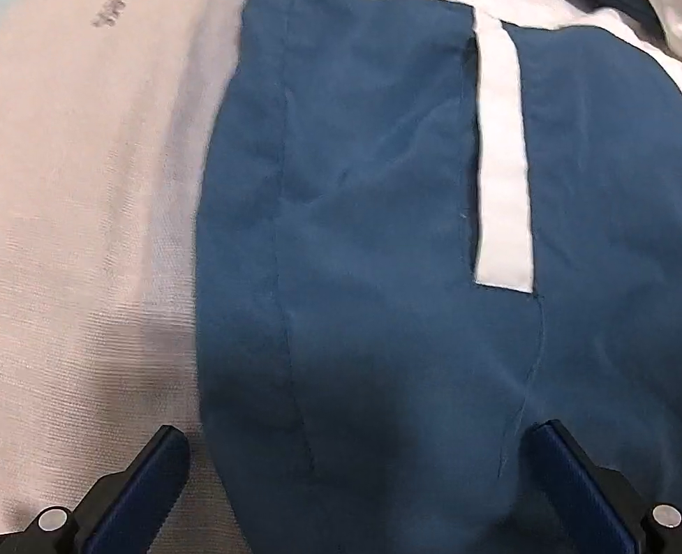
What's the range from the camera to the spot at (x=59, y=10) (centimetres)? Close to 18.5 cm.
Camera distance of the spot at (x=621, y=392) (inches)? About 4.8 in.
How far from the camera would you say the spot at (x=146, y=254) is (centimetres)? Depth: 13.4 cm.
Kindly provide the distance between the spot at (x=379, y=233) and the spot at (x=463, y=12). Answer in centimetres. Somewhere around 15.0 cm.
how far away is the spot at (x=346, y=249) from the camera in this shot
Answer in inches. Roughly 5.1 in.
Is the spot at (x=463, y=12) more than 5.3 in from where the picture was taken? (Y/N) Y
